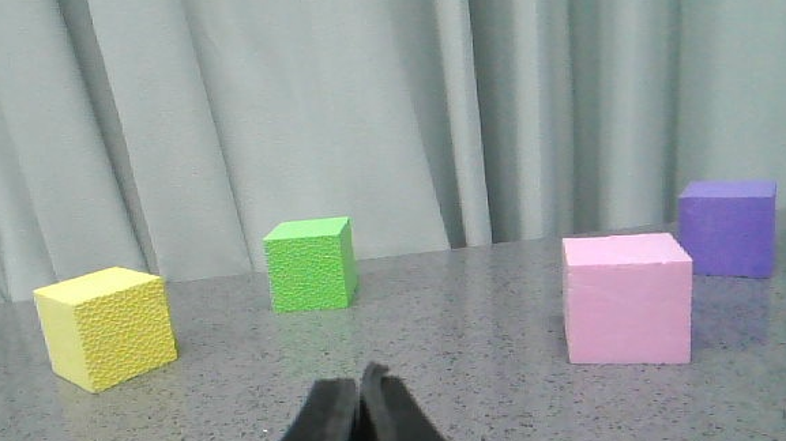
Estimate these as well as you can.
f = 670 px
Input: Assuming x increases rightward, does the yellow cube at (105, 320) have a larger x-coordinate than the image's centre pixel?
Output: no
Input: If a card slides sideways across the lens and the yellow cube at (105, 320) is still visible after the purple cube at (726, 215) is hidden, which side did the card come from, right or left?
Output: right
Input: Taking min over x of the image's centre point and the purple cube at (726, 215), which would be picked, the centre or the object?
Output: the centre
